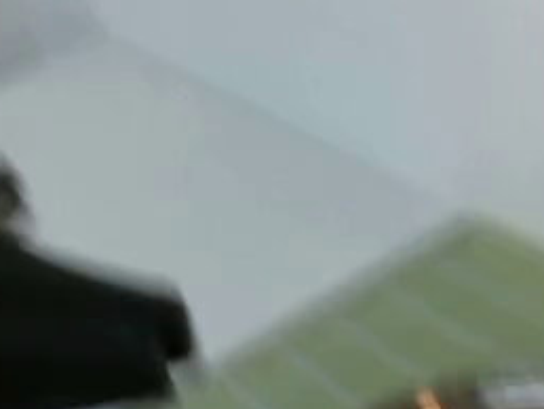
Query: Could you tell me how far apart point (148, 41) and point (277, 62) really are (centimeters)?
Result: 22.8cm
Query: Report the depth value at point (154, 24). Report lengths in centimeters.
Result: 117.2cm
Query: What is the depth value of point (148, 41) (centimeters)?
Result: 120.0cm
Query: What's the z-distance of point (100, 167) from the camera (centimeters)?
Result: 108.6cm
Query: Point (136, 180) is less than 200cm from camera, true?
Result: Yes
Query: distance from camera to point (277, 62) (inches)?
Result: 39.8in
